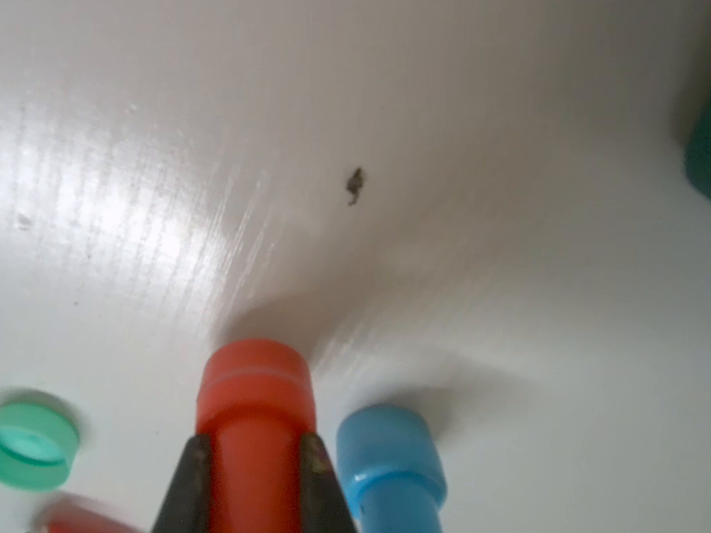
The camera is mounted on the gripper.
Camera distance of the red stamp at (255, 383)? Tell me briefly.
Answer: The z-distance from the camera to the red stamp at (255, 383) is 9.6cm.
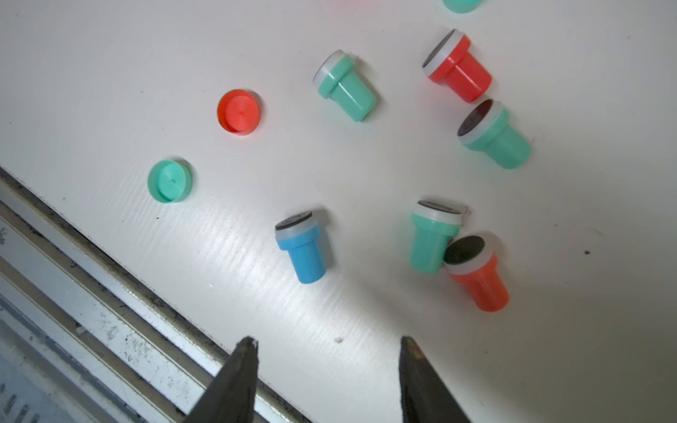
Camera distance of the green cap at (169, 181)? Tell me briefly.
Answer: The z-distance from the camera to the green cap at (169, 181) is 18.1cm.
